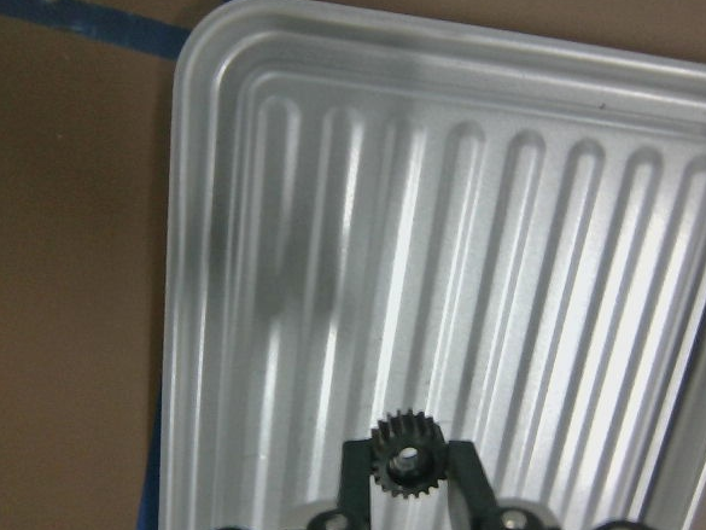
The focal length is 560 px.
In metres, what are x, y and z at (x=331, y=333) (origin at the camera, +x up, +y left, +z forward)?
(-0.024, 0.008, 0.195)

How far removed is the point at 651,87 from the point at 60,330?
0.21 m

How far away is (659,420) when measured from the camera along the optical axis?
0.683ft

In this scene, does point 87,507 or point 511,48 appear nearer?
point 511,48

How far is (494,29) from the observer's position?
164mm

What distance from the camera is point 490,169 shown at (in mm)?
182

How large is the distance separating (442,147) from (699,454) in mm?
154

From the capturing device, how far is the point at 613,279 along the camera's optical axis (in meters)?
0.19

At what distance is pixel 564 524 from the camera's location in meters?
0.22

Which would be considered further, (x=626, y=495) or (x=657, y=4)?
(x=626, y=495)

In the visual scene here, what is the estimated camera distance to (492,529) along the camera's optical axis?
0.357 ft

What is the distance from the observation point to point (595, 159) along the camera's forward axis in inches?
7.17

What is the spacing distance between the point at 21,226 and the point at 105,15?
72mm

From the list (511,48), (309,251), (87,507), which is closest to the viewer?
(511,48)

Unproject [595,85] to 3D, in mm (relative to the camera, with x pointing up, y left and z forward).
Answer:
(57, -76, 175)

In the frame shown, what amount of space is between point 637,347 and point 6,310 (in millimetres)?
220

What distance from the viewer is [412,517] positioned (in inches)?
8.47

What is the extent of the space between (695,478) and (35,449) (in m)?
0.25

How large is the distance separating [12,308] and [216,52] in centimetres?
11.0

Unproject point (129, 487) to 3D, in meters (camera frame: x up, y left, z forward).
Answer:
(-0.083, 0.084, 0.211)

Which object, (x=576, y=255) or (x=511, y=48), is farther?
(x=576, y=255)

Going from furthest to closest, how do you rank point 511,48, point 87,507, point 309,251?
1. point 87,507
2. point 309,251
3. point 511,48

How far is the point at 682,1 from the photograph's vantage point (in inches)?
6.77
